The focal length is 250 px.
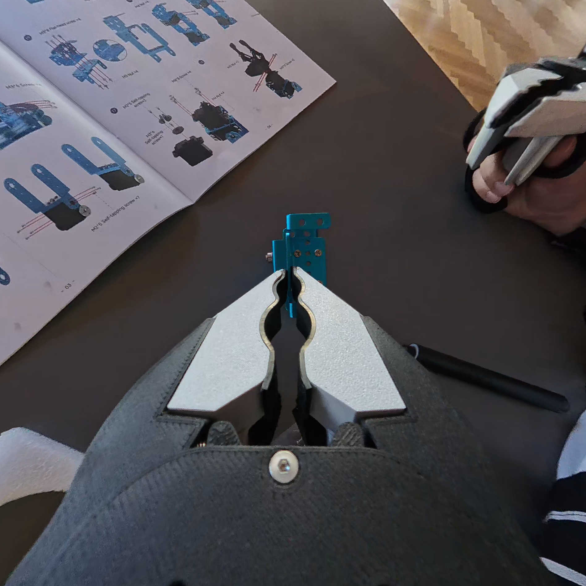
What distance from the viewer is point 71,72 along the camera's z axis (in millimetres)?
197

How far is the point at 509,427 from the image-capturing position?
0.218m

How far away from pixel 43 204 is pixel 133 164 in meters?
0.063

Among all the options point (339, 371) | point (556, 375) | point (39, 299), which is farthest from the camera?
point (556, 375)

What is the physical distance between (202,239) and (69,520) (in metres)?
0.173

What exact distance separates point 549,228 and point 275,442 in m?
0.361

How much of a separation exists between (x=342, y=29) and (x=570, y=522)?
516mm

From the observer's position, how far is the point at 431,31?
6.924 feet

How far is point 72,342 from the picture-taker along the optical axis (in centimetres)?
15.9

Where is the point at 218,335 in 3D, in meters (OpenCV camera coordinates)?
(-0.026, 0.015, 0.088)

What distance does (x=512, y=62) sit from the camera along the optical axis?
7.367 ft

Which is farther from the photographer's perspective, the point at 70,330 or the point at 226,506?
the point at 70,330

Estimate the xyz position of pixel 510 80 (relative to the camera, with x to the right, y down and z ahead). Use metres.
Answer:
(0.143, -0.140, 0.165)

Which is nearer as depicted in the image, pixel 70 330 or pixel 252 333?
pixel 252 333

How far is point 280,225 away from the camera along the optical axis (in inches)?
8.38

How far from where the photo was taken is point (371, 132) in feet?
0.861

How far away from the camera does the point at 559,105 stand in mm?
144
